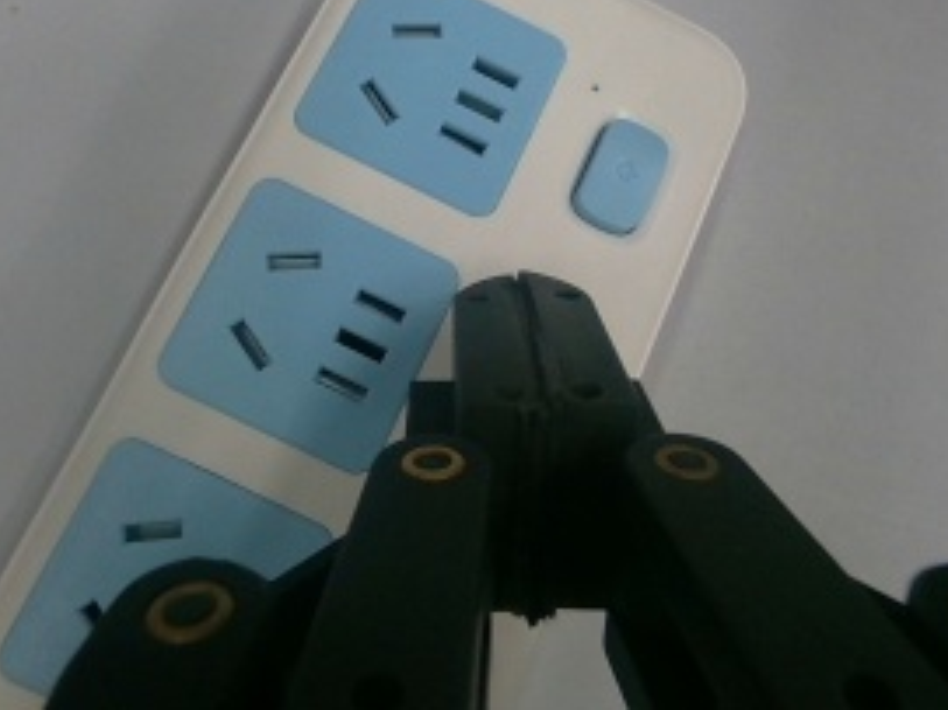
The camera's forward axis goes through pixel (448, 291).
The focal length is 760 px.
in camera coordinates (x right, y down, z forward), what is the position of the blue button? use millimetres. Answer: (27, -19, 120)
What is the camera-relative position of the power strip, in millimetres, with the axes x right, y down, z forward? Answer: (7, -24, 120)
